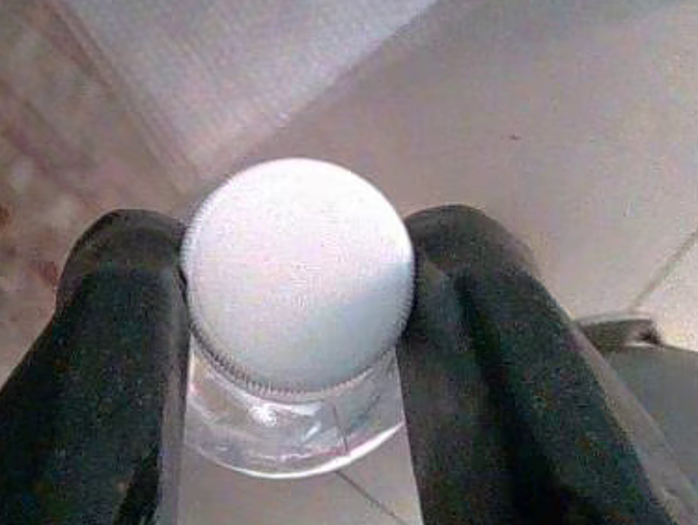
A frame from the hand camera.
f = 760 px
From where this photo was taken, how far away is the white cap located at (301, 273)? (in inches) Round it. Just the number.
3
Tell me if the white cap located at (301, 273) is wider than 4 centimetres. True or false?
false
